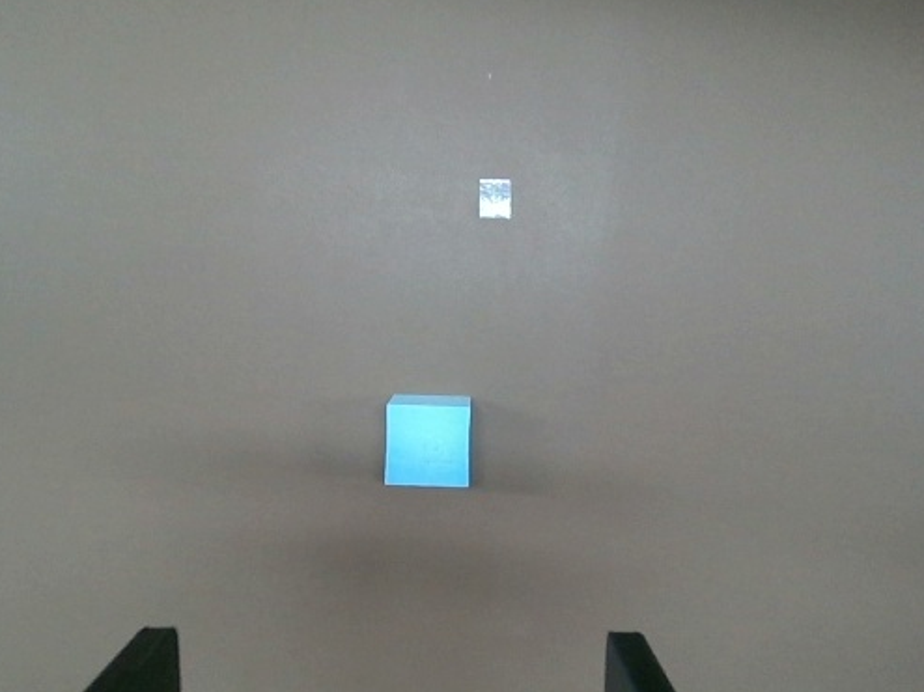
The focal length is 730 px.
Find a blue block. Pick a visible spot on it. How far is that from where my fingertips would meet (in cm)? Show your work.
Where the fingertips would meet: pixel (395, 645), depth ≈ 16.4 cm
Blue block: pixel (428, 428), depth ≈ 52.5 cm
Forward = object depth − fingertip depth = 52.5 − 16.4 = 36.1 cm
Right of the fingertips ≈ 0.1 cm
Down from the fingertips ≈ -2.2 cm
Straight-line distance = √(forward² + right² + down²) = √(36.1² + 0.1² + (-2.2)²) = 36.2 cm
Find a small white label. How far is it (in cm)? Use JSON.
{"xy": [495, 187], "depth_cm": 56.3}
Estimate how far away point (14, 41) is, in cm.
56.1
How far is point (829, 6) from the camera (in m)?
0.55
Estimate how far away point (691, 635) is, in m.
0.59
